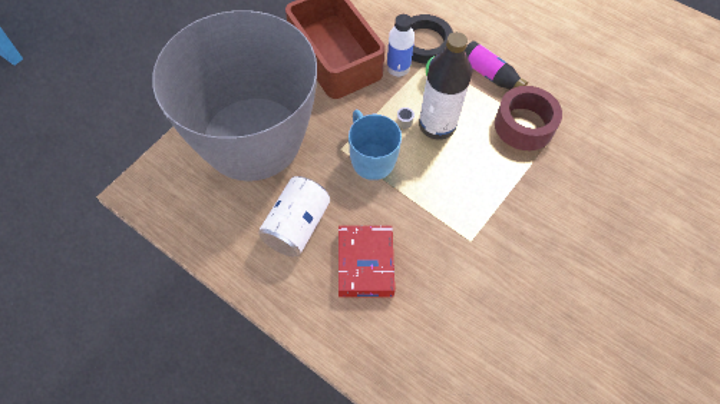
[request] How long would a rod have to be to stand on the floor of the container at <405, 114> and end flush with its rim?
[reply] 2.1 cm
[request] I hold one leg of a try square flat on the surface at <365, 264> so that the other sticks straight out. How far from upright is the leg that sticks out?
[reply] 0°
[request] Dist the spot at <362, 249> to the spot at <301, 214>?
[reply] 10.9 cm
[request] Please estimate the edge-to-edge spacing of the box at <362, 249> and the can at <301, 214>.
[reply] 3.2 cm
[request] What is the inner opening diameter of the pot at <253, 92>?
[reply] 24.3 cm
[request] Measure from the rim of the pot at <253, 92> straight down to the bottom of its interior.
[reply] 18.5 cm
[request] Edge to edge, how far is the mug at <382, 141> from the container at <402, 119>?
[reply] 4.7 cm
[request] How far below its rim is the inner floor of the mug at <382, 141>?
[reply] 8.0 cm
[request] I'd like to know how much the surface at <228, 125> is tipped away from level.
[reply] 0°
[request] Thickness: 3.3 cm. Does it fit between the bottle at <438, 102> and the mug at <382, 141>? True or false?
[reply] True
